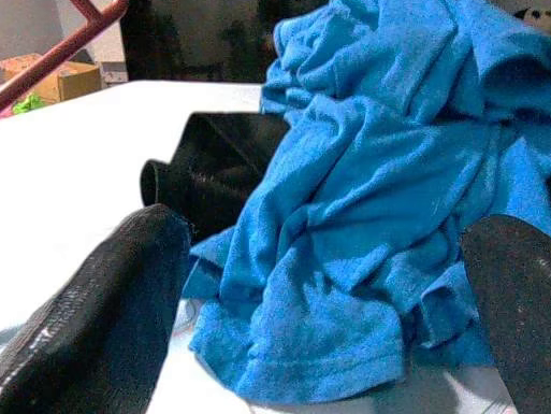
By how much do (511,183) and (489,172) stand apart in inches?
0.40

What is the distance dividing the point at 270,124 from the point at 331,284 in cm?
11.0

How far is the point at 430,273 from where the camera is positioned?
6.56 inches

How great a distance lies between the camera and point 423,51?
0.633 ft

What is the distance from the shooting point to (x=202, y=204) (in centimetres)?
22.8

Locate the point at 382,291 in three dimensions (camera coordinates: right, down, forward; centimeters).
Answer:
(4.2, 3.3, 16.6)

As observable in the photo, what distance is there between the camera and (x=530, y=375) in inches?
2.93

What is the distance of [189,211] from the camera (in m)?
0.230

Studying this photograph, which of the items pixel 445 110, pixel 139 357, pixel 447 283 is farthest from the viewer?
pixel 445 110

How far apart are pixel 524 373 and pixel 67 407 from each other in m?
0.076

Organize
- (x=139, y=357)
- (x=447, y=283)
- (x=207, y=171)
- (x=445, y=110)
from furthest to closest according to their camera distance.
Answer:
1. (x=207, y=171)
2. (x=445, y=110)
3. (x=447, y=283)
4. (x=139, y=357)

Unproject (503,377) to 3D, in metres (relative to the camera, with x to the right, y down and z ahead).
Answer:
(0.046, 0.034, 0.084)

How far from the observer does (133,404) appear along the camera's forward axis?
0.071 metres

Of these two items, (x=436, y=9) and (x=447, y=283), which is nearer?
(x=447, y=283)

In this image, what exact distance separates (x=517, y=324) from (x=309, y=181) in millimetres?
112

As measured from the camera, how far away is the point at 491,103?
0.620ft

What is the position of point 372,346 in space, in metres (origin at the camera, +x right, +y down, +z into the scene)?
(0.035, 0.050, 0.153)

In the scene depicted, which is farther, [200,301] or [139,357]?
[200,301]

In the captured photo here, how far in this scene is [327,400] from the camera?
155mm

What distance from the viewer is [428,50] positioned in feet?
0.631

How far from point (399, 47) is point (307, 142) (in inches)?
2.47

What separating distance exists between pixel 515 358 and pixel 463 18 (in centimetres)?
17.7

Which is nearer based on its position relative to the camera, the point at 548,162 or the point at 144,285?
the point at 144,285
